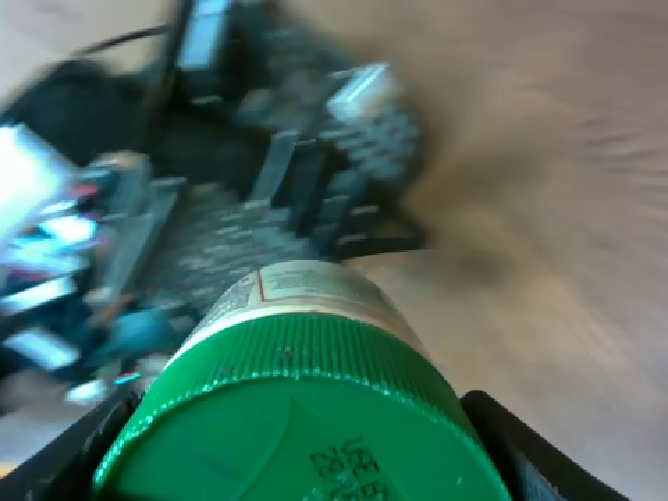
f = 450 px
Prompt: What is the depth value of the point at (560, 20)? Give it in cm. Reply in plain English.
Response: The distance from the camera to the point at (560, 20) is 47.8 cm.

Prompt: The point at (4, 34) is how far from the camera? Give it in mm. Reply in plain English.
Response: In camera coordinates, the point at (4, 34) has a depth of 705 mm.

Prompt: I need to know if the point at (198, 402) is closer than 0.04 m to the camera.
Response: no

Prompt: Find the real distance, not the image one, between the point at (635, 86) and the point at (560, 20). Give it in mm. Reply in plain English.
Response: Between the point at (635, 86) and the point at (560, 20), the distance is 139 mm.

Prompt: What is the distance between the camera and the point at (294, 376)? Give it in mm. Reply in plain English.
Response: Looking through the camera, the point at (294, 376) is about 63 mm away.

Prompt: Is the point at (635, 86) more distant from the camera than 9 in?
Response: yes

